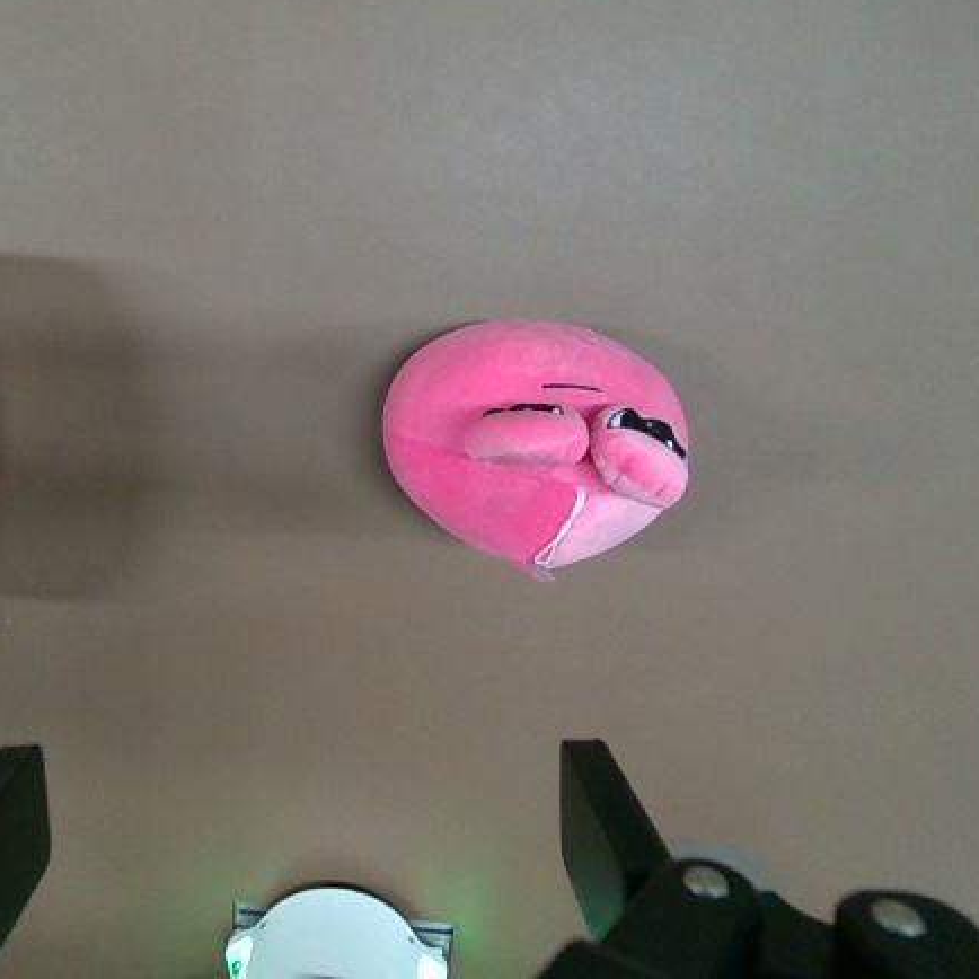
What movement along the gripper's own three axes takes its tips to the small bright-pink plush toy? 9.8 centimeters right, 3.1 centimeters up and 27.2 centimeters forward in the hand's frame.
